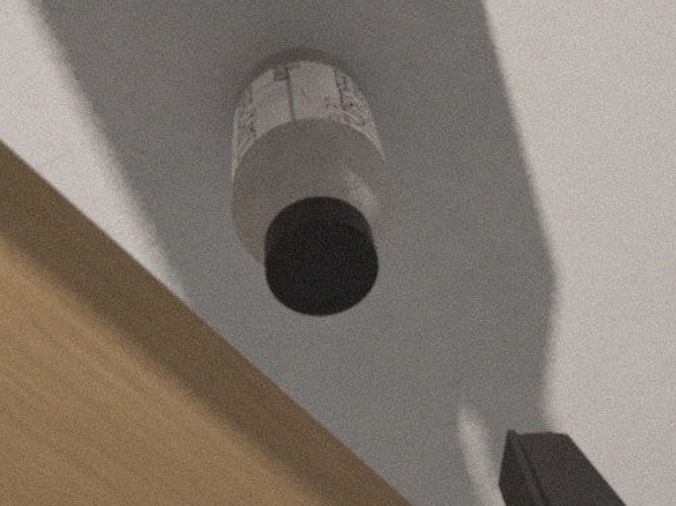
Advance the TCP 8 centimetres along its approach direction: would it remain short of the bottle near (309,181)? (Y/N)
Y
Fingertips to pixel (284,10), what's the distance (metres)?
0.219 metres
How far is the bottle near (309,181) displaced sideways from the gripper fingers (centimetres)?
2.5 centimetres to the right
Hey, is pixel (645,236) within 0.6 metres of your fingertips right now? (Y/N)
Y
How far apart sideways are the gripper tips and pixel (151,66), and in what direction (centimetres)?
2.4 centimetres to the left
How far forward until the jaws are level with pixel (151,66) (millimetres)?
218 millimetres
